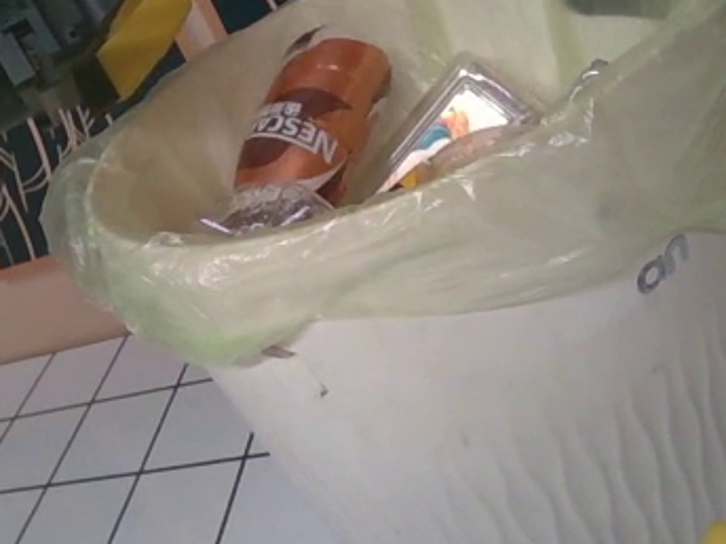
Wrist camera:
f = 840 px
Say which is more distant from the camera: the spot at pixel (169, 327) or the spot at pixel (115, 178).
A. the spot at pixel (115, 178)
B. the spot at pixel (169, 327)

A

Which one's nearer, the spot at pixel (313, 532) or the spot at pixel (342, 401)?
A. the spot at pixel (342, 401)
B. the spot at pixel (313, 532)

A

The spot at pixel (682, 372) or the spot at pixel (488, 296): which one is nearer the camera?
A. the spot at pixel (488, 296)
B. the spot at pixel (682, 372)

A

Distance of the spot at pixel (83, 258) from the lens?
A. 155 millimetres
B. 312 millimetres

B

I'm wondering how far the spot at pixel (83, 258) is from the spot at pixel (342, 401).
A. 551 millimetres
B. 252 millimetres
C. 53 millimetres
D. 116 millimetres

D

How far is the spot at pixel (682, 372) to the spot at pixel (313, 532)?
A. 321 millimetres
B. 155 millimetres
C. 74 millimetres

A

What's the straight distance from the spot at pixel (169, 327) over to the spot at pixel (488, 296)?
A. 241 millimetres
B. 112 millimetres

B

